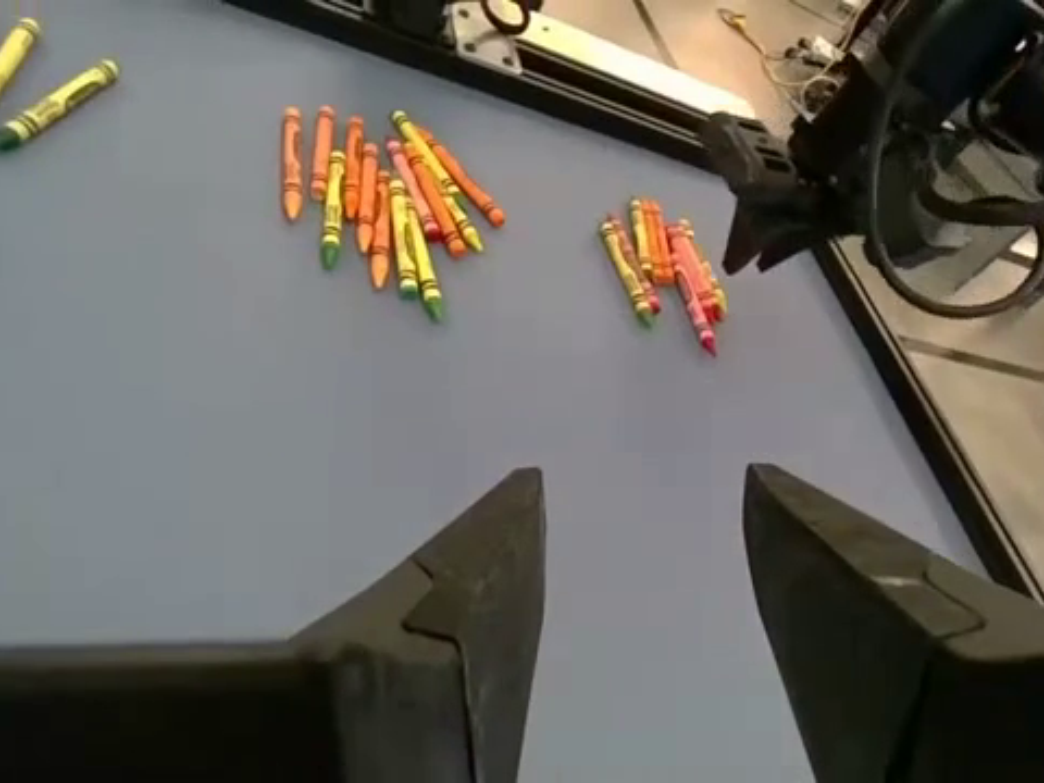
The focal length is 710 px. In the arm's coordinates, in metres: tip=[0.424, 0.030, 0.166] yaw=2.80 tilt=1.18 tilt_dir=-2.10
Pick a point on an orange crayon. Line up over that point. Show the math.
Orange crayon: pixel (290, 112)
Where the gripper would land: below the picture
Gap right in the picture ≈ -0.120 m
Gap up in the picture ≈ 0.331 m
Picture right, in the arm's axes = (cos(yaw), sin(yaw)) = (cos(2.80), sin(2.80)) = (-0.942, 0.335)
Picture up, in the arm's axes = (-sin(yaw), cos(yaw)) = (-0.335, -0.942)
Move = gap right · picture right + gap up · picture up = -0.120 · (-0.942, 0.335) + 0.331 · (-0.335, -0.942) = (0.002, -0.352) m
Target = tip + move = (0.424, 0.030) + (0.002, -0.352) = (0.426, -0.322) m
Length of the move = √(0.002² + (-0.352)²) = 0.352 m
Lined up before moving (within 0.02 m)? 0.352 ≥ 0.02, so no
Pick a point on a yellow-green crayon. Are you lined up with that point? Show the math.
Yellow-green crayon: pixel (96, 79)
Where the gripper would land: below the picture
Gap right in the picture ≈ -0.204 m
Gap up in the picture ≈ 0.289 m
Picture right, in the arm's axes = (cos(yaw), sin(yaw)) = (cos(2.80), sin(2.80)) = (-0.942, 0.335)
Picture up, in the arm's axes = (-sin(yaw), cos(yaw)) = (-0.335, -0.942)
Move = gap right · picture right + gap up · picture up = -0.204 · (-0.942, 0.335) + 0.289 · (-0.335, -0.942) = (0.095, -0.341) m
Target = tip + move = (0.424, 0.030) + (0.095, -0.341) = (0.519, -0.311) m
Length of the move = √(0.095² + (-0.341)²) = 0.354 m
Lined up (within 0.02 m)? 0.354 ≥ 0.02, so no
